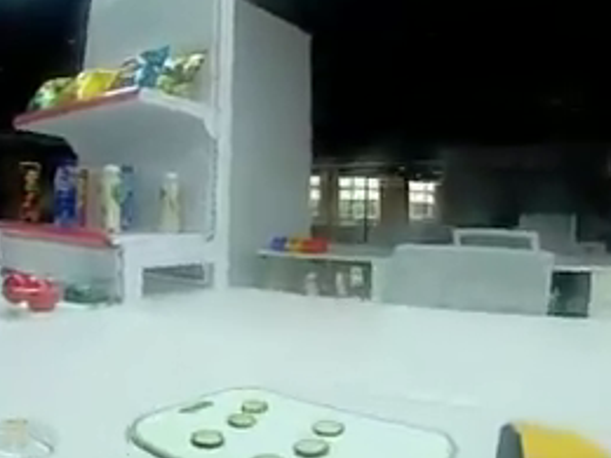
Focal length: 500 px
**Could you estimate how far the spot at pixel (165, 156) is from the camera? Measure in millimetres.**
Around 1449 millimetres.

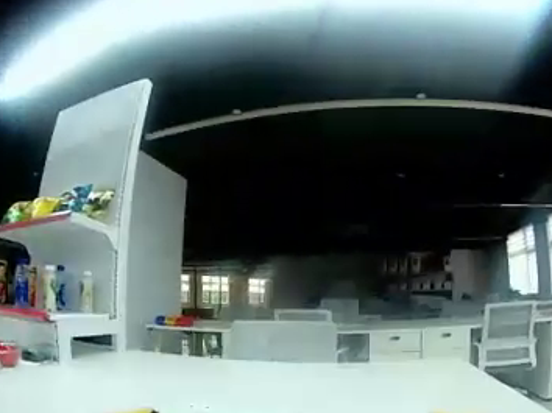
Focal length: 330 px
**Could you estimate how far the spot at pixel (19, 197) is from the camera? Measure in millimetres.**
Around 4022 millimetres.

